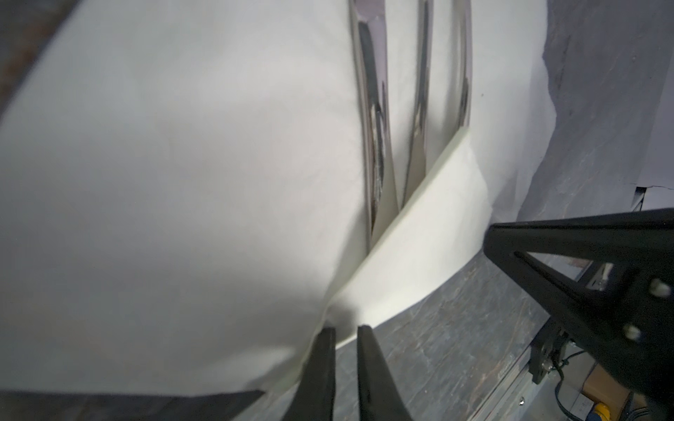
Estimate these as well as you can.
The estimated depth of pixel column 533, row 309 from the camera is 0.235 meters.
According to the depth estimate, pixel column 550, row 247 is 0.117 meters from the camera.
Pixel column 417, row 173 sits 0.101 meters from the camera.
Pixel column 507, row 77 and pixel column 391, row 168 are 0.085 meters apart.
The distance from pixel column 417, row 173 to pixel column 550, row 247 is 0.080 meters.
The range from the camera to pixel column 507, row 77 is 0.120 meters.
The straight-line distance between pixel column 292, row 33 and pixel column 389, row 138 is 0.045 meters.
